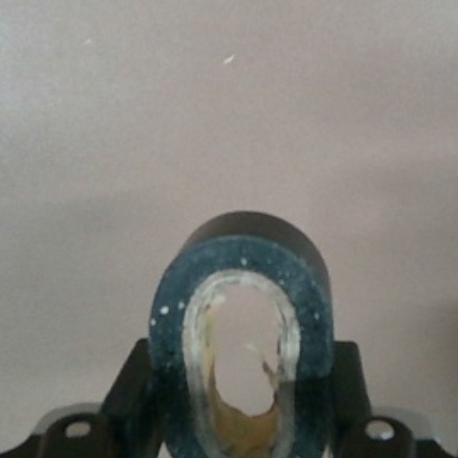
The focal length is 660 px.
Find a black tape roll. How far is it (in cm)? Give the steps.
Location: (240, 457)
Opposite edges: (152, 357), (331, 357)
Size in the image = 331 - 152 = 179 px
True size ≈ 3.8 cm
Depth = focal length * true size / size in the image = 660 * 3.8 / 179 = 14.0 cm
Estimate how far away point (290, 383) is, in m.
0.140
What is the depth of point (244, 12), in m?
0.267
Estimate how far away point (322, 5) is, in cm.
26.7
